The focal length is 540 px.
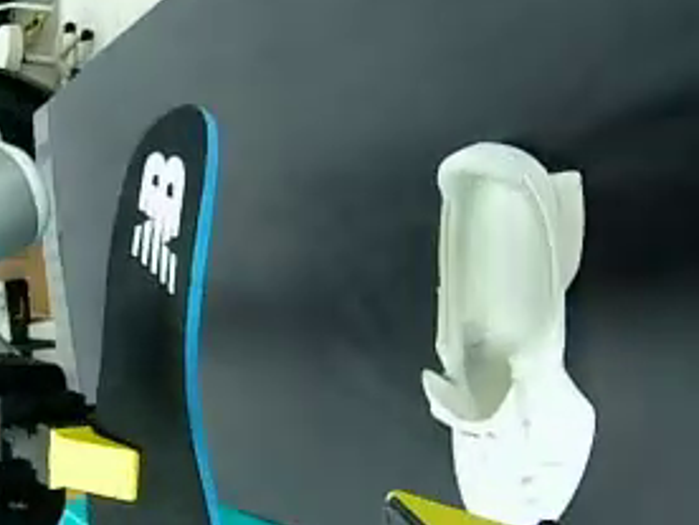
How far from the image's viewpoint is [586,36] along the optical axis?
1.145 ft

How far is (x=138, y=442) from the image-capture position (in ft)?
0.612

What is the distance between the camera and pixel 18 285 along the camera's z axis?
265.9 centimetres

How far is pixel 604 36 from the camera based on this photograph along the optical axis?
34.0 centimetres

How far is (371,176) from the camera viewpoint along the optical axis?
1.548 feet

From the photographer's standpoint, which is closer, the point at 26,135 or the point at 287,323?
the point at 287,323

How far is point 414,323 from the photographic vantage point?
456 millimetres

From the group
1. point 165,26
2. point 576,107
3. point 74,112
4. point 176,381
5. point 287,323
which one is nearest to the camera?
point 176,381

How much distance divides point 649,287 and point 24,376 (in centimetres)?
40.5

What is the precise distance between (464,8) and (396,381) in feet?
1.053

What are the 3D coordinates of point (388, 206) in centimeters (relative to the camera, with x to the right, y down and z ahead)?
(3.5, -4.8, 46.4)

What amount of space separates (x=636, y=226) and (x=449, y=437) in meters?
0.229

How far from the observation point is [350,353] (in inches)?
19.50

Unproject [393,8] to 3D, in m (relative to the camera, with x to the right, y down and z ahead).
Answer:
(0.051, -0.223, 0.442)

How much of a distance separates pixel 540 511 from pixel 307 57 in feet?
1.450

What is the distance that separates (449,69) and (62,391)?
1.219 ft

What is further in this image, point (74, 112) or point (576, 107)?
point (74, 112)

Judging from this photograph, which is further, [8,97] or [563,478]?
[8,97]

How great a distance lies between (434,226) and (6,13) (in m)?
3.494

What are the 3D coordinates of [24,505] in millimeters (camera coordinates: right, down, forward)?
(-173, 137, 234)

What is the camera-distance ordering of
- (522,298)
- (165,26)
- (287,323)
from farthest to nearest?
(165,26), (287,323), (522,298)

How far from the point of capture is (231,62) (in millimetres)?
565

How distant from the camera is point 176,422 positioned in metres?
0.173
